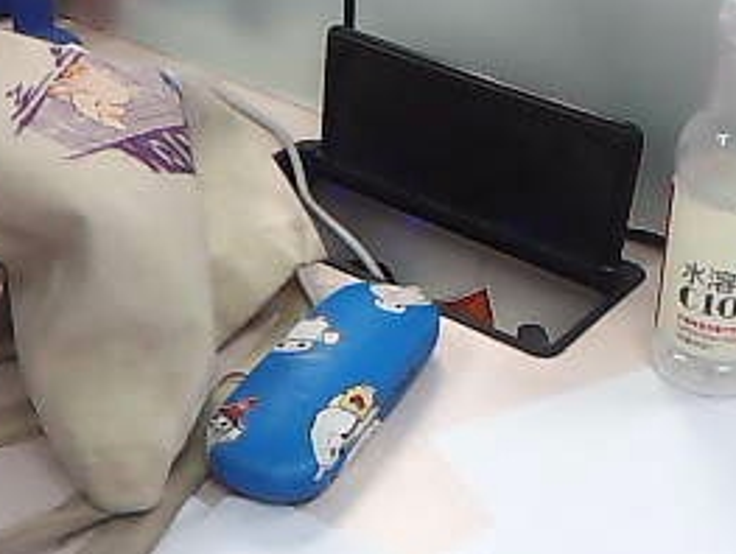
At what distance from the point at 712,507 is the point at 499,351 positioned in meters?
0.151

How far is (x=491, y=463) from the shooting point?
0.595 metres

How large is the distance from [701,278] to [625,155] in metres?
0.127

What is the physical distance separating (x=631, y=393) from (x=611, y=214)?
0.130m

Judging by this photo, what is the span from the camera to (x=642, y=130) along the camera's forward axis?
0.743 meters

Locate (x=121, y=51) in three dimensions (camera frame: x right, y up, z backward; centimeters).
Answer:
(-18.5, 17.0, -99.4)

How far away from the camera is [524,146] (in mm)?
752

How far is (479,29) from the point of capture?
0.790 metres

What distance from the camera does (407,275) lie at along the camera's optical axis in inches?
30.02

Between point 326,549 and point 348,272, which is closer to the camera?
point 326,549

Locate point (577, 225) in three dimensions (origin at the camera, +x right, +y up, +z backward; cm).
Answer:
(12.4, 3.1, -74.6)

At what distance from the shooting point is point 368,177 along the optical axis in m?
0.834

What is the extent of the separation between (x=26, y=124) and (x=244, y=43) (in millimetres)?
437

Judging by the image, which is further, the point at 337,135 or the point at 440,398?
the point at 337,135

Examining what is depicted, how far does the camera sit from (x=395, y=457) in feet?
1.965

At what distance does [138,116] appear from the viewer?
560 millimetres

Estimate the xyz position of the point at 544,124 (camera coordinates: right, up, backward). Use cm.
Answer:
(10.2, 8.9, -73.8)

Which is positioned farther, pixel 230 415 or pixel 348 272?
pixel 348 272

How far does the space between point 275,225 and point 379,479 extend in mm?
170

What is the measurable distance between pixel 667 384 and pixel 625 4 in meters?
0.220

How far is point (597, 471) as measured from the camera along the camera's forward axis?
1.938 feet
